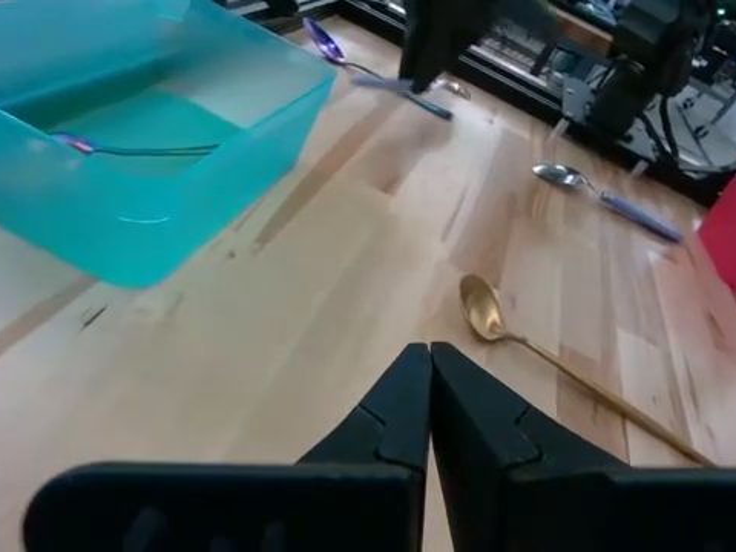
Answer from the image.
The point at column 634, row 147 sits 58 cm from the camera.
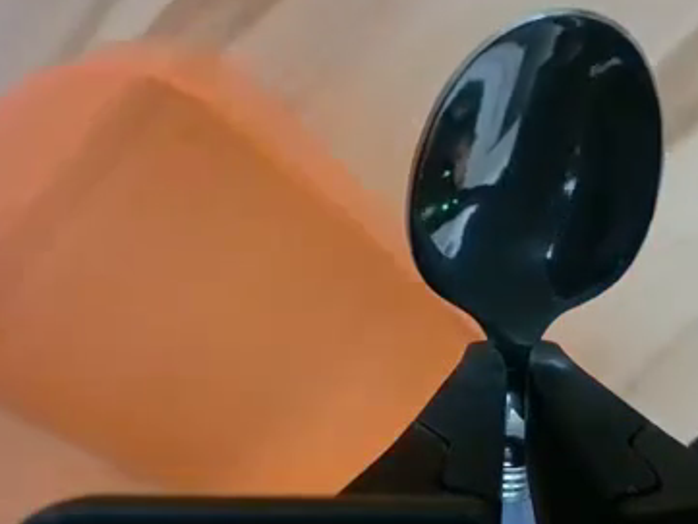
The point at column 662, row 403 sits 20 cm from the camera.
